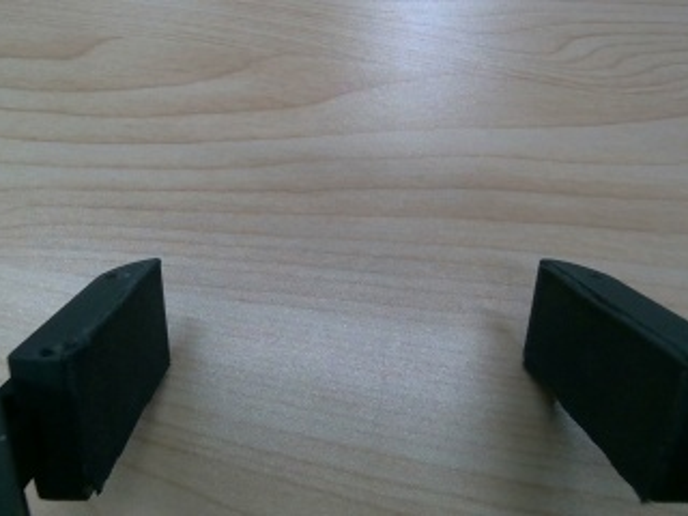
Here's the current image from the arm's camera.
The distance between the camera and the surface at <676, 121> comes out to 14.7 centimetres.
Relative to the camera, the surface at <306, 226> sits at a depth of 12.1 centimetres.
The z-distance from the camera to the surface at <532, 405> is 10.4 centimetres.
